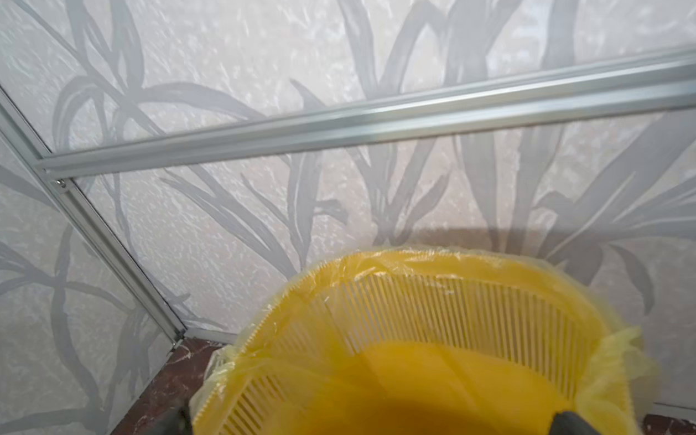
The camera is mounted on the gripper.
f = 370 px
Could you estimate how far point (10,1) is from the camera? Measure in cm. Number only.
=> 47.8
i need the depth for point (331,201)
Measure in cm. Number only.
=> 47.4
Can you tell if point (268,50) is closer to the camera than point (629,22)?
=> Nope.
